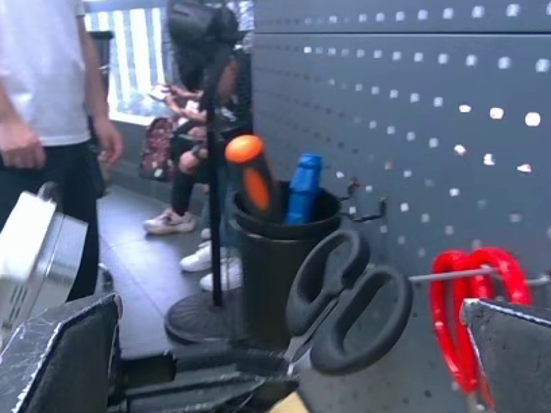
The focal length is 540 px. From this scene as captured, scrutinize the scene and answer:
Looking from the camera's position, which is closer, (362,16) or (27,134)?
(362,16)

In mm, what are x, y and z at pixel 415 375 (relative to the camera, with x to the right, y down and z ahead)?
(100, 121, 379)

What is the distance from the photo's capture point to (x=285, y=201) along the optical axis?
1.348 feet

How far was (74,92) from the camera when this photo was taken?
1356mm

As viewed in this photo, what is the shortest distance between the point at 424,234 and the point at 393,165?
2.24 inches

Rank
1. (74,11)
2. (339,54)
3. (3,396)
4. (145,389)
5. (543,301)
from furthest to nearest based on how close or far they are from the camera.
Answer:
1. (74,11)
2. (339,54)
3. (543,301)
4. (145,389)
5. (3,396)

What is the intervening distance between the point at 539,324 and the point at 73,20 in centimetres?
146.1

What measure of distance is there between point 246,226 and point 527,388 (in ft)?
1.012

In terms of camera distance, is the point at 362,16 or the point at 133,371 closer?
the point at 133,371

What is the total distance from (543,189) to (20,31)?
1224 mm

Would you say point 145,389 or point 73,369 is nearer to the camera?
point 73,369

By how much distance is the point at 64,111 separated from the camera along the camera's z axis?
1.325 metres

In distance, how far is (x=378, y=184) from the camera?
1.322 ft

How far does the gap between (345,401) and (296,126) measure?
0.891 ft

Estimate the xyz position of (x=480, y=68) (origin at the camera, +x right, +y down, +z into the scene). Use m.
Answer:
(0.108, -0.072, 0.293)

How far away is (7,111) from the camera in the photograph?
1140 millimetres

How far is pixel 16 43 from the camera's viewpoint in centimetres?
119.0

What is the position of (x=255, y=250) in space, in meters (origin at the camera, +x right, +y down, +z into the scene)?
(-0.014, 0.032, 0.391)

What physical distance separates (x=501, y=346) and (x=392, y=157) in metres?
0.298

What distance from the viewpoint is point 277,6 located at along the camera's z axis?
1.808 ft

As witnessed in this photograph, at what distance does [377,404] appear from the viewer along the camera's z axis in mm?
440

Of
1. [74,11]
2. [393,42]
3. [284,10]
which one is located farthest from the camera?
[74,11]

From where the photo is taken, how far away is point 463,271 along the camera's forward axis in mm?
276
